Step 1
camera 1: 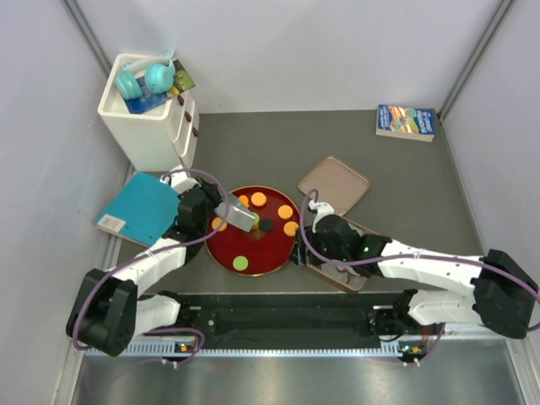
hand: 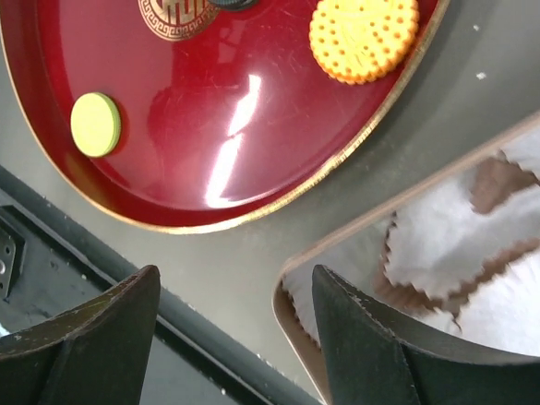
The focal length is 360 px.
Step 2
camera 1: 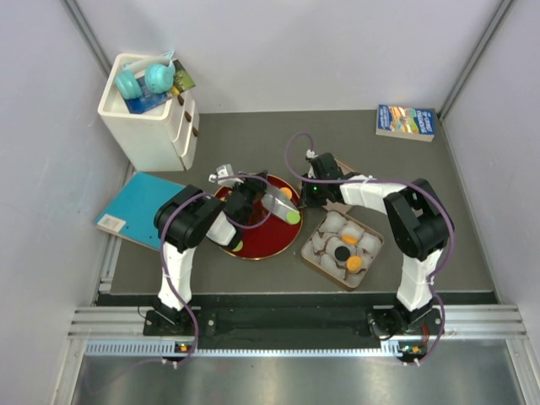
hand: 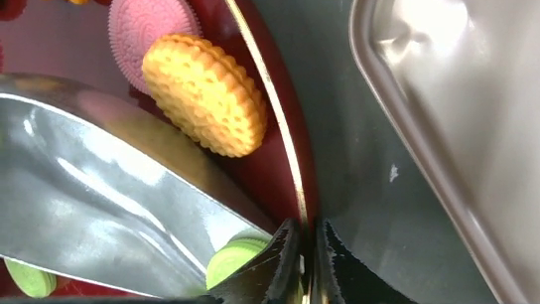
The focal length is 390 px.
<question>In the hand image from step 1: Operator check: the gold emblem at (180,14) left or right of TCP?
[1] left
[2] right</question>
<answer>1</answer>
